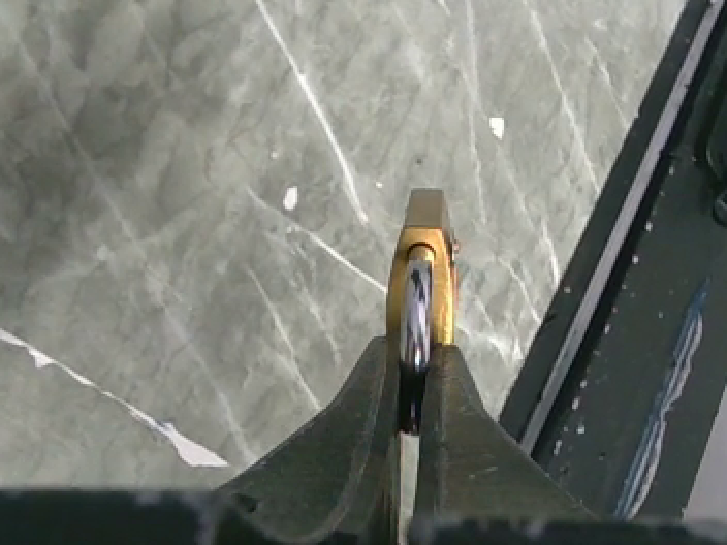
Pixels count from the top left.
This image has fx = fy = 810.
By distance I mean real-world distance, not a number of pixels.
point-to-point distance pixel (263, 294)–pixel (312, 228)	0.029 metres
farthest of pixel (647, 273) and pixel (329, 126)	Pixel (647, 273)
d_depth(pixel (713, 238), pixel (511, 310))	0.093 metres
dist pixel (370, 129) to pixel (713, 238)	0.242 metres
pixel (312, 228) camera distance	0.283 metres
